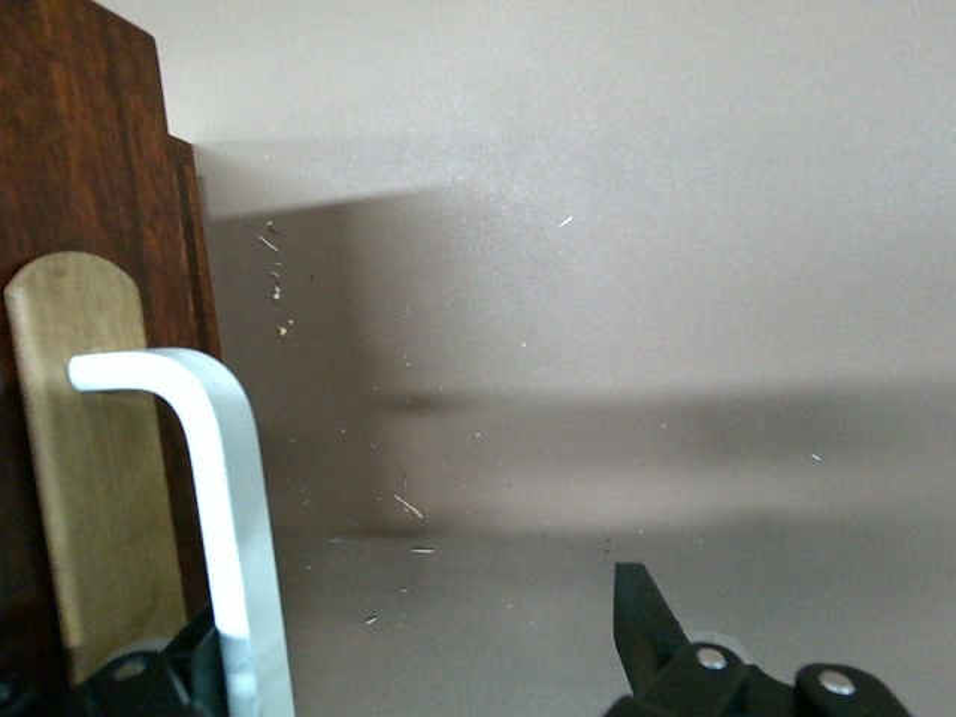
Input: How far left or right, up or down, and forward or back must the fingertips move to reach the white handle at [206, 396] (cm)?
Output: Left: 4.2 centimeters, up: 6.1 centimeters, back: 5.0 centimeters
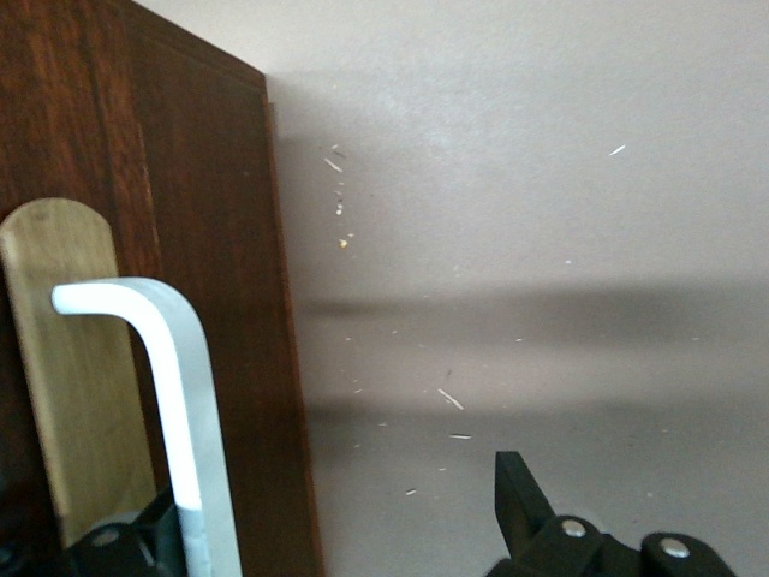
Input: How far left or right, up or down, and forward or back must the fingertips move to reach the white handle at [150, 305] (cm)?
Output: Left: 4.6 centimeters, up: 6.4 centimeters, back: 4.9 centimeters
